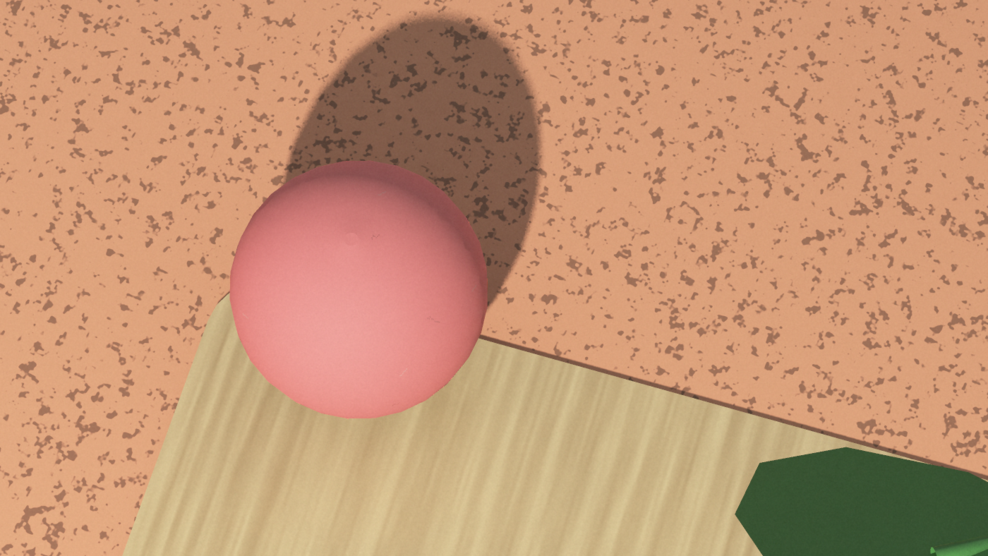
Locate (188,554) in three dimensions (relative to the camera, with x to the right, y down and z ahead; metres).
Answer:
(-0.068, 0.061, 0.656)

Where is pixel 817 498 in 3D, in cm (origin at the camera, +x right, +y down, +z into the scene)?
(4.8, 3.3, 43.5)

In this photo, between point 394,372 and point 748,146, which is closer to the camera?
point 394,372

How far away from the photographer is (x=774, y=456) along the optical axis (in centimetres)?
66.3

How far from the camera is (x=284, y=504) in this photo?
66.0cm

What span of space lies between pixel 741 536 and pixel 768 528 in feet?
0.74

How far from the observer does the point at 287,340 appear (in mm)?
627

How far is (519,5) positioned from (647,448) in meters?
0.12

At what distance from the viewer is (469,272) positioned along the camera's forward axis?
2.084 feet

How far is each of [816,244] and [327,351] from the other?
12.7 cm

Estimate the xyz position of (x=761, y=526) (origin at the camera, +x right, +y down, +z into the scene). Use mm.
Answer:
(39, 36, 433)

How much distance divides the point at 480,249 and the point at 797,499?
21.9 cm

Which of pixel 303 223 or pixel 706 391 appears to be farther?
pixel 706 391

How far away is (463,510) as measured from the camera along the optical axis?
0.66 metres

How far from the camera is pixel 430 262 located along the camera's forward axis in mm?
627

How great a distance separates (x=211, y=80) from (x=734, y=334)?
139 millimetres

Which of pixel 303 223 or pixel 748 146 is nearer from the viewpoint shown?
pixel 303 223

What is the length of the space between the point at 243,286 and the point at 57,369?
0.06 metres

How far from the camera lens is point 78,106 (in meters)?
0.70

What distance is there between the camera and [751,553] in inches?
25.77

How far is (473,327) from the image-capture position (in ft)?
2.10
